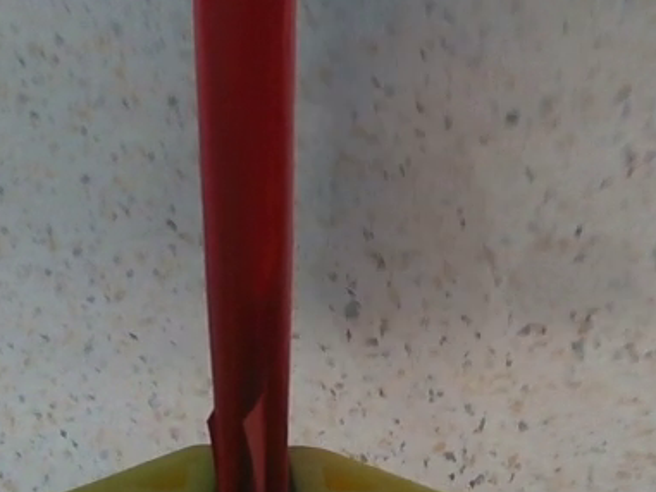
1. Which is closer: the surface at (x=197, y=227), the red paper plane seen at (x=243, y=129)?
The red paper plane seen at (x=243, y=129)
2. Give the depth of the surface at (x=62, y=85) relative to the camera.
0.214 meters
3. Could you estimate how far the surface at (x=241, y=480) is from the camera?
0.069 meters
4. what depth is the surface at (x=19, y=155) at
0.218 meters
